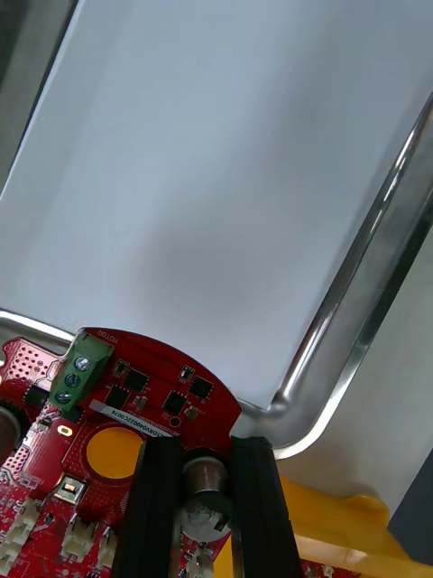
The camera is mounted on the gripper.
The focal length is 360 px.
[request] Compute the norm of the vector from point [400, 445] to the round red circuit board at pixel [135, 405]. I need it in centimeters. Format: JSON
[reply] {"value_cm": 27.0}
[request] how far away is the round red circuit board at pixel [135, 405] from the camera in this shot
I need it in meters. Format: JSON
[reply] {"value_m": 0.107}
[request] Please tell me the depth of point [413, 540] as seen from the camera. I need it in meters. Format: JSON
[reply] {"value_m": 0.297}
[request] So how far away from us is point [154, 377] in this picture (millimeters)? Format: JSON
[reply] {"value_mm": 107}
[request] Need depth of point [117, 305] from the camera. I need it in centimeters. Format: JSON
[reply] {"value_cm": 22.7}
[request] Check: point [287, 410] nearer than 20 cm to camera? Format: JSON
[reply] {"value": false}
